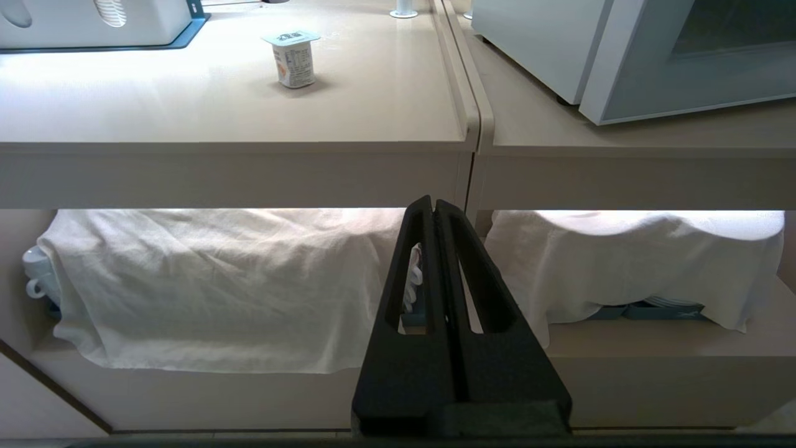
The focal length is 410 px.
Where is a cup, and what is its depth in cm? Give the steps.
Location: (293, 59)
Opposite edges: (289, 31), (301, 87)
Apparent size = √((301 - 289)² + (87 - 31)²) = 57 px
Actual size ≈ 7.2 cm
Distance from the camera = focal length × actual size / apparent size = 410 × 7.2 / 57 = 51.8 cm
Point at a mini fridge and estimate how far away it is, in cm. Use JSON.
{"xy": [535, 44], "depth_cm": 54.3}
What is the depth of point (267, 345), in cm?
80.2
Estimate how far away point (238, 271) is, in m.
0.766
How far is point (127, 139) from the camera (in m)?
0.451
